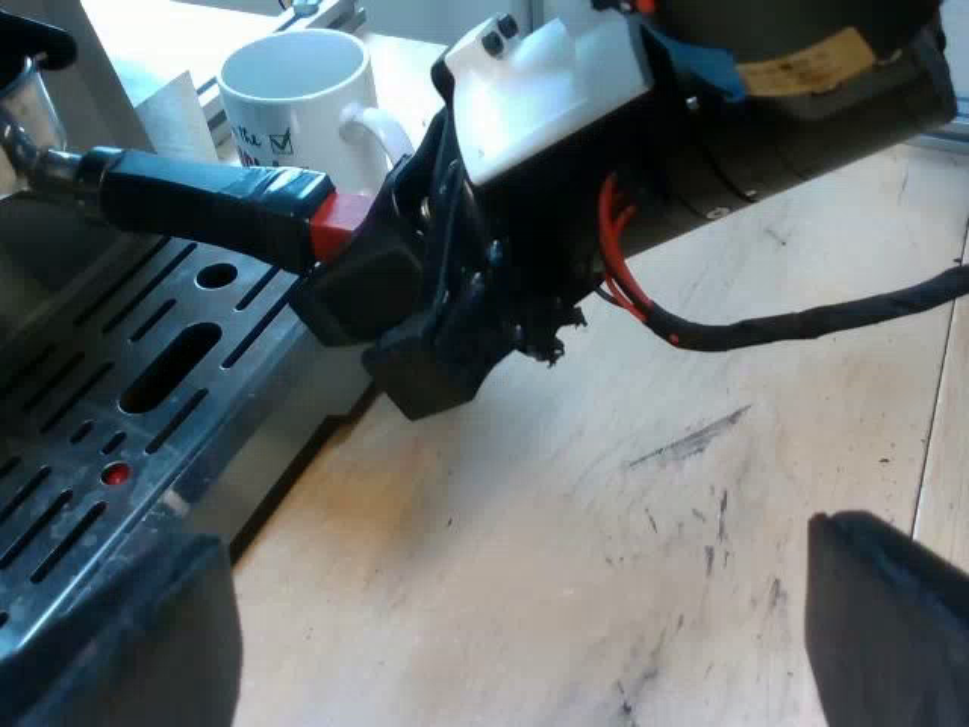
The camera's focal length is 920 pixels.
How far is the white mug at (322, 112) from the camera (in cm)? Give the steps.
True span ≈ 8.1 cm
Endpoints: (239, 152), (375, 88)
Span in the image = √((375 − 239)² + (152 − 88)²) = 150 px
Depth = focal length × true span / span in the image = 920 × 8.1 / 150 = 49.7 cm
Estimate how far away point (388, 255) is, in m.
0.246
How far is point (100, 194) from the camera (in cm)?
29.3
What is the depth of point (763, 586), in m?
0.359
